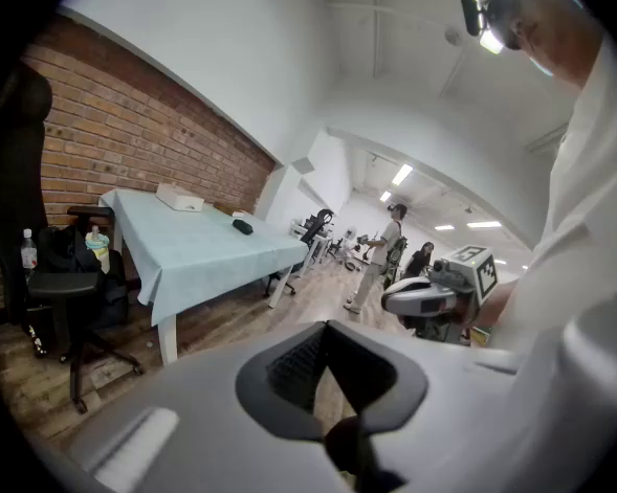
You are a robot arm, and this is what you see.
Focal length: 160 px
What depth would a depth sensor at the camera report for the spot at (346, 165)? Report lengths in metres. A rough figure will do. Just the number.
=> 3.9
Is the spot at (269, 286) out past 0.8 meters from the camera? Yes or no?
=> yes
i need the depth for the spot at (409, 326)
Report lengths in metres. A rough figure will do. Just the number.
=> 0.2
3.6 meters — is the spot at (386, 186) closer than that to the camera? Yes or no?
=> no
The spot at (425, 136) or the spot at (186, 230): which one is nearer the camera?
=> spot at (186, 230)
